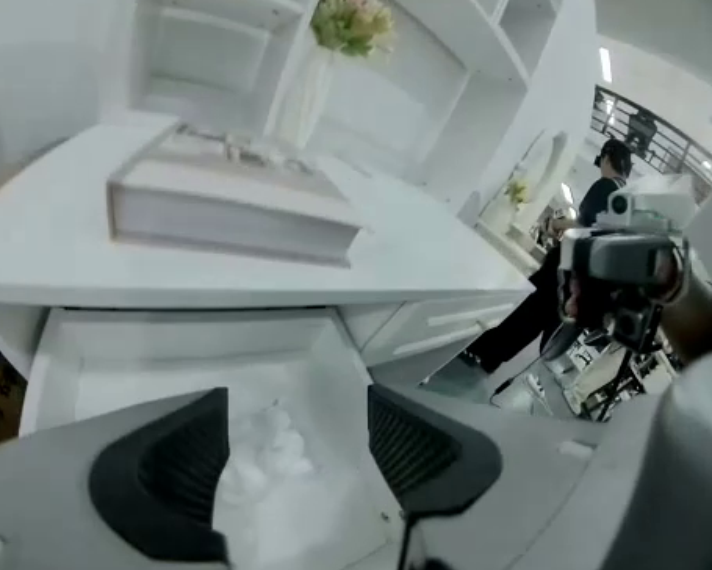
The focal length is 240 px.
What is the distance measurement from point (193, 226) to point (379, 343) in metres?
0.269

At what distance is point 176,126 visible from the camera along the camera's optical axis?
182 millimetres

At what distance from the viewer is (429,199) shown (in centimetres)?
82.1

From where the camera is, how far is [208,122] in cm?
45.1

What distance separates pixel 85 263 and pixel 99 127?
0.356 meters

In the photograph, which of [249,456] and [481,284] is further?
[481,284]

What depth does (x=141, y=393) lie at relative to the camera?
0.191m

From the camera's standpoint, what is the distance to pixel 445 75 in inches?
27.60

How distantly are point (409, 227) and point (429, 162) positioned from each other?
0.702 m

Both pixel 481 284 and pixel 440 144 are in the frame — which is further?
pixel 440 144

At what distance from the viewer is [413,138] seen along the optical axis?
0.839 metres

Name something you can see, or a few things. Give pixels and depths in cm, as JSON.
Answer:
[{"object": "white desk drawer", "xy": [176, 346], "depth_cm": 22.1}, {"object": "book", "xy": [232, 199], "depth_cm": 12.2}]

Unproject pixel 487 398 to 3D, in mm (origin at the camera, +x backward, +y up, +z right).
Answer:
(-1433, -727, 876)

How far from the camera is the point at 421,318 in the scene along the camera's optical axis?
318 mm

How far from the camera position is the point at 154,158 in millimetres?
112

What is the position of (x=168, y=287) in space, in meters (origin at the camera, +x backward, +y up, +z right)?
(-0.102, -0.002, -0.101)

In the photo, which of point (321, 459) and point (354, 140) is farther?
point (354, 140)

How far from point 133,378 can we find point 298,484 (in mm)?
235
